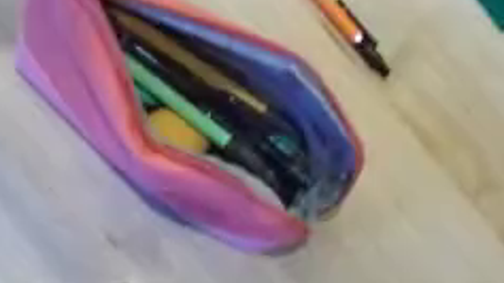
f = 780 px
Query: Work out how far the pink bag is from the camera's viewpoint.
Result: 445 mm
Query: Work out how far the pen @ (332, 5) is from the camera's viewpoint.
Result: 547 mm
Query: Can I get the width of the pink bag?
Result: 106 mm
